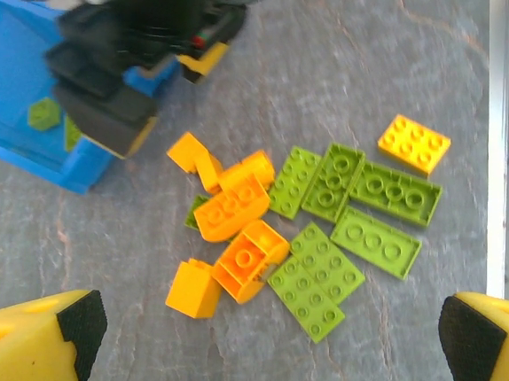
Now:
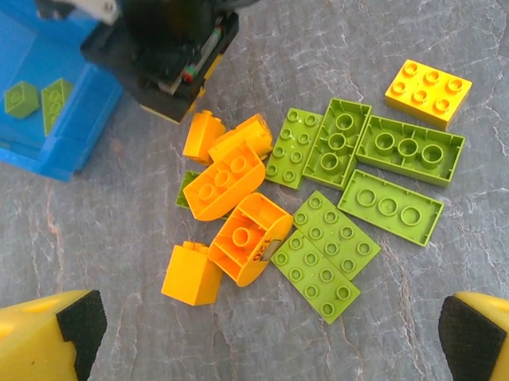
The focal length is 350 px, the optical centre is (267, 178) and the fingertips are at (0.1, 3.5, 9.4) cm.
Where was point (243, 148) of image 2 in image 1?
[251, 180]
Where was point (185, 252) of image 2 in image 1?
[190, 268]
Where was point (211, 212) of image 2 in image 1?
[218, 234]
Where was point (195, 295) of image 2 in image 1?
[197, 308]
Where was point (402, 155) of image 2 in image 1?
[388, 198]
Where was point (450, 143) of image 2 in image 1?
[430, 191]
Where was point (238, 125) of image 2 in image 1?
[245, 157]
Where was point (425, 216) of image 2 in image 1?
[405, 253]
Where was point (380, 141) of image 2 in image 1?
[371, 184]
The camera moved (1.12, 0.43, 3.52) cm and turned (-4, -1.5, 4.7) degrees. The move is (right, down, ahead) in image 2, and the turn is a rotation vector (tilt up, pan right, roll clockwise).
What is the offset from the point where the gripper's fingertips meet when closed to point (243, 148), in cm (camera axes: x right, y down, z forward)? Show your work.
Match in image 1: (251, 180)
Lens distortion: small
With the camera's turn undone = (251, 180) rotated by (4, 1.5, -4.7) degrees = (259, 157)
Disparity in x = 259 - 243 = 16 px
Pixels from centre = 259 - 267 = -8 px
Depth = (focal length * move right - pixels from centre * move ahead) / disparity = (350 * 1.12 - (-8) * 3.52) / 16 = (392 - (-28.16)) / 16 = 420.16 / 16 = 26.3 cm
Right of the camera = (x - centre x) * depth / focal length = (243 - 267) * 26.3 / 350 = -1.8 cm
Down from the camera = (y - centre y) * depth / focal length = (148 - 178) * 26.3 / 350 = -2.3 cm
Offset = (right, down, depth) - fingertips = (-1.8, -2.3, 26.3) - (0.1, 3.5, 9.4) = (-1.9, -5.8, 16.9) cm
Is that point where the fingertips would close? no
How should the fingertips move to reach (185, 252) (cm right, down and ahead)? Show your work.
Match in image 1: (190, 268)
Lens distortion: small
With the camera's turn undone = (190, 268) rotated by (4, 1.5, -4.7) degrees = (207, 247)
Disparity in x = 207 - 185 = 22 px
Pixels from centre = 207 - 267 = -60 px
Depth = (focal length * move right - pixels from centre * move ahead) / disparity = (350 * 1.12 - (-60) * 3.52) / 22 = (392 - (-211.2)) / 22 = 603.2 / 22 = 27.4 cm
Right of the camera = (x - centre x) * depth / focal length = (185 - 267) * 27.4 / 350 = -6.4 cm
Down from the camera = (y - centre y) * depth / focal length = (252 - 178) * 27.4 / 350 = 5.8 cm
Offset = (right, down, depth) - fingertips = (-6.4, 5.8, 27.4) - (0.1, 3.5, 9.4) = (-6.5, 2.3, 18.0) cm
Is that point where the fingertips would close? no
